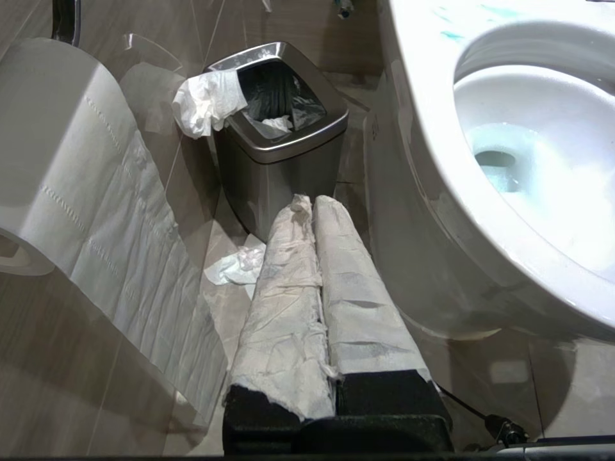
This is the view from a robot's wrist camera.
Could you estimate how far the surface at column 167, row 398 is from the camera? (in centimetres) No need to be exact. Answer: 64 centimetres
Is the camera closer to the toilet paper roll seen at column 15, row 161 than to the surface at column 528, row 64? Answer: Yes
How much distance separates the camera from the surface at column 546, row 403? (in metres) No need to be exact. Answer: 0.69 metres
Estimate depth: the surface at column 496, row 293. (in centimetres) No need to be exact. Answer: 42 centimetres
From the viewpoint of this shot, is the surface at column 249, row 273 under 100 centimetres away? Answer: Yes
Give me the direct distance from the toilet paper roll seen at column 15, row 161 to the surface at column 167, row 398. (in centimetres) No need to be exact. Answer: 57 centimetres
